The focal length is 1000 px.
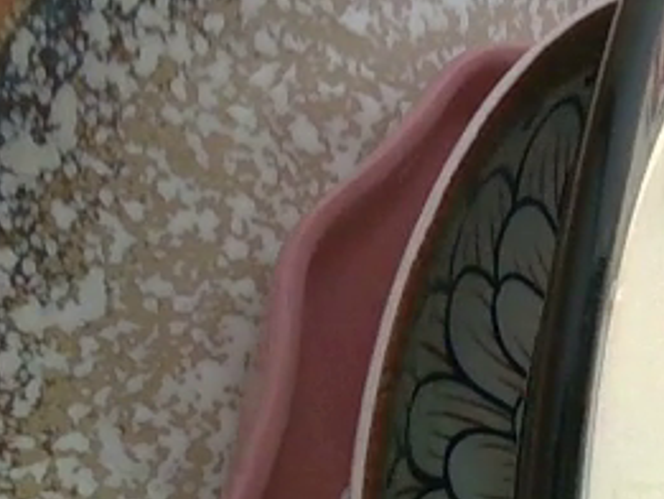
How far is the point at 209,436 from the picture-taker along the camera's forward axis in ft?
0.585

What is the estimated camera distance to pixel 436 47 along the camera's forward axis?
21.5 cm

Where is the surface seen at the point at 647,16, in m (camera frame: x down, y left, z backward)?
(-0.024, -0.032, -0.097)

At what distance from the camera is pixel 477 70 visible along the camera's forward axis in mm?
209

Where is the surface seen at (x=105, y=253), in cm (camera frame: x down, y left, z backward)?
(0.1, 3.6, -17.1)

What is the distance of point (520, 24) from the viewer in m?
0.228

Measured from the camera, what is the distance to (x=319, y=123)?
0.646 ft

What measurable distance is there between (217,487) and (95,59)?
2.92 inches

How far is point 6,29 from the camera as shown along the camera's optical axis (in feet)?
0.498

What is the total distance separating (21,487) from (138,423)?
21mm

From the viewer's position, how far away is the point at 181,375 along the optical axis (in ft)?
0.580

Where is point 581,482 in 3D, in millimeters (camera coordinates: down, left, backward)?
(20, -21, -81)

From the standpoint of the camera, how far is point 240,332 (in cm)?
18.4

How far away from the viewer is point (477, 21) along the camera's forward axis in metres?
0.222
